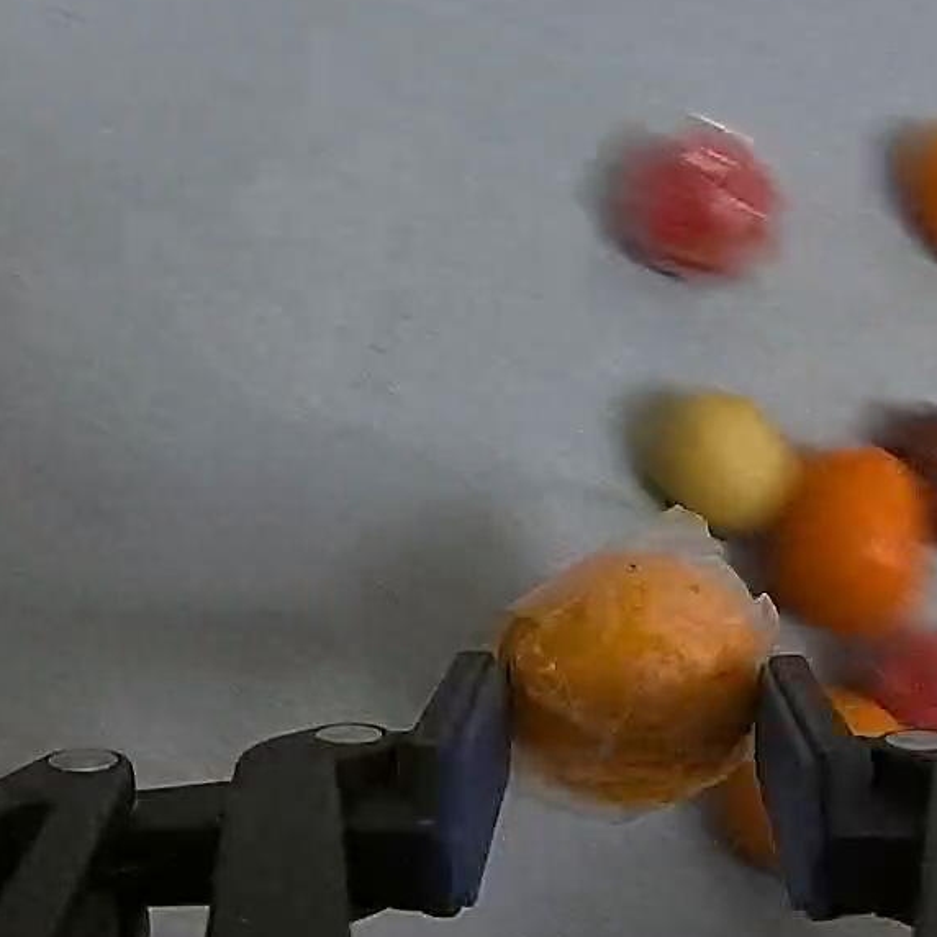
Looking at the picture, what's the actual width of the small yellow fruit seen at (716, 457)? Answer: 3.1 cm
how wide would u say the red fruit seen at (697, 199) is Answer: 3.5 cm
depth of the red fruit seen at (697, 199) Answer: 25.6 cm
